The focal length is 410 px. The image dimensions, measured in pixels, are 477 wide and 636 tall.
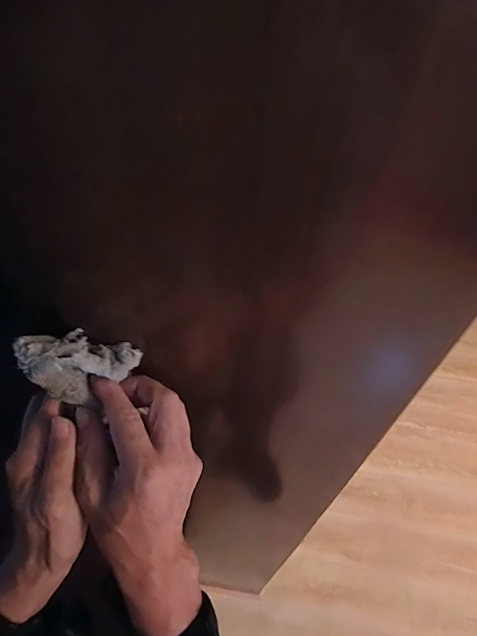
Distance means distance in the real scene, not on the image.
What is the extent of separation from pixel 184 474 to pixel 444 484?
58.82 inches

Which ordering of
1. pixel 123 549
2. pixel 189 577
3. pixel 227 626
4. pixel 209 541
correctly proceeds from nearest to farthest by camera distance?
pixel 123 549, pixel 189 577, pixel 227 626, pixel 209 541

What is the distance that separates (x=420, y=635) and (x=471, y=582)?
25.0 centimetres

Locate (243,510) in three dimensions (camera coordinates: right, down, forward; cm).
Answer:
(1.7, 66.0, 133.0)

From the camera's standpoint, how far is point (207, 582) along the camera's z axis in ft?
4.101

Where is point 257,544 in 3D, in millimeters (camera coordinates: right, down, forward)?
(60, 745, 1270)

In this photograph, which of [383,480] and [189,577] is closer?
[189,577]

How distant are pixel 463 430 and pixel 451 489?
258 millimetres

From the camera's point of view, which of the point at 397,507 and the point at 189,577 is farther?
the point at 397,507

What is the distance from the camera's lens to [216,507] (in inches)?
53.39

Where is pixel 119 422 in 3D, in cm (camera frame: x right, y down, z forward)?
(-8.4, 7.4, 27.7)

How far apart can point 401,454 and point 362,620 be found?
1.870 feet

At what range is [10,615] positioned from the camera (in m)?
0.271

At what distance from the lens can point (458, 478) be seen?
4.822 feet

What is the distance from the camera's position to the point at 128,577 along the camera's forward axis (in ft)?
0.878

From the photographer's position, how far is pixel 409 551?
1.311 m

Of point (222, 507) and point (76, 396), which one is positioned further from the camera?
point (222, 507)

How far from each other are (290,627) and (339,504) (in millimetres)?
403

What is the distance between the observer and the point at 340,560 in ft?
4.208

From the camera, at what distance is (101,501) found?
273 mm

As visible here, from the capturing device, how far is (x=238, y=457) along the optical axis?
4.577ft

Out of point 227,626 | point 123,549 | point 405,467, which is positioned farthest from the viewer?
point 405,467

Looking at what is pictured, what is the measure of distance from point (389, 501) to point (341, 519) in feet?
0.630
